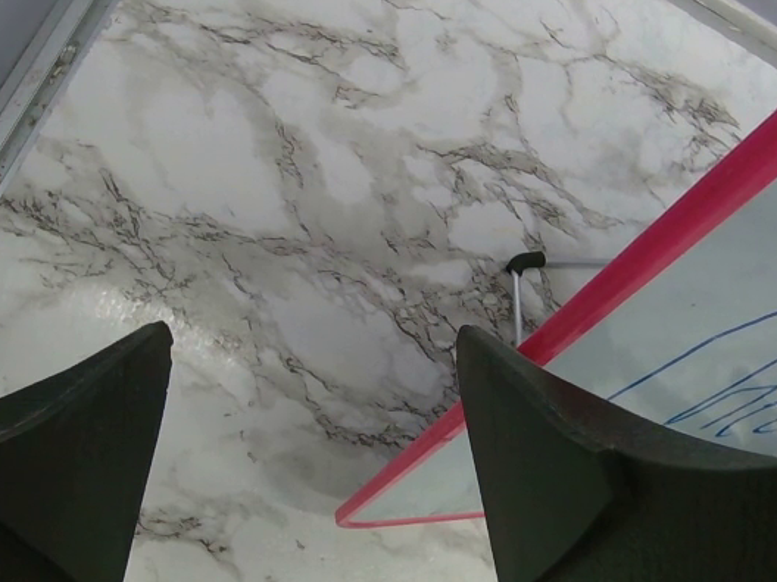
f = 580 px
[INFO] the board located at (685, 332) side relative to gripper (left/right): Right.
